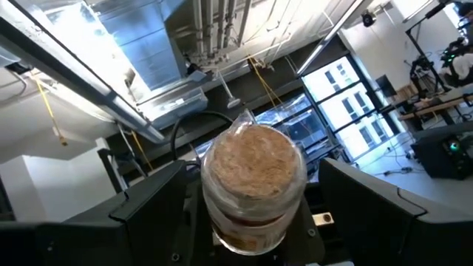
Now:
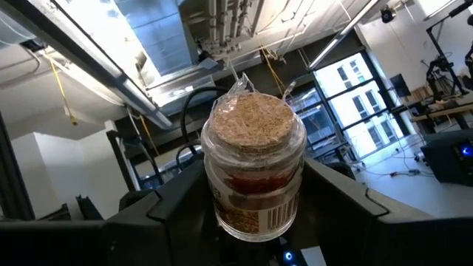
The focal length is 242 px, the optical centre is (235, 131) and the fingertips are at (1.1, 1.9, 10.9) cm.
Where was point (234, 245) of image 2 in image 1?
[229, 259]
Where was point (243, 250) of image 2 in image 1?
[238, 263]
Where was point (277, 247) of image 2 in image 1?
[270, 262]
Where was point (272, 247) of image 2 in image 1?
[265, 263]
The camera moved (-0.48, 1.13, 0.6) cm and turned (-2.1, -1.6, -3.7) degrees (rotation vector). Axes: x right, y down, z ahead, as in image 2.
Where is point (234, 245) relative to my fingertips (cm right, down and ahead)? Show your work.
Same point in image 1: (229, 259)
Lens distortion: small
Corrected for the turn = (229, 259) rotated by (2.1, 1.6, 3.7) degrees = (228, 247)
Shift in x = 228 - 234 = -6 px, too small to triangulate
Depth by eye ~ 16.7 cm
Right of the camera = (x - centre x) * depth / focal length = (234 - 235) * 16.7 / 242 = -0.1 cm
Down from the camera = (y - centre y) * depth / focal length = (245 - 131) * 16.7 / 242 = 7.9 cm
From the fingertips = (right, down, depth) - fingertips = (-0.1, 7.9, 16.7) - (1.1, 1.9, 10.9) = (-1.2, 6.0, 5.8) cm
Between the fingers? no
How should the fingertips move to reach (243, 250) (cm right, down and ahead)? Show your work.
Same point in image 1: (238, 263)
Lens distortion: small
Corrected for the turn = (238, 263) rotated by (2.1, 1.6, 3.7) degrees = (237, 252)
Shift in x = 237 - 243 = -6 px, too small to triangulate
Depth by eye ~ 16.8 cm
Right of the camera = (x - centre x) * depth / focal length = (243 - 235) * 16.8 / 242 = 0.6 cm
Down from the camera = (y - centre y) * depth / focal length = (250 - 131) * 16.8 / 242 = 8.3 cm
From the fingertips = (right, down, depth) - fingertips = (0.6, 8.3, 16.8) - (1.1, 1.9, 10.9) = (-0.5, 6.4, 5.9) cm
Between the fingers? no
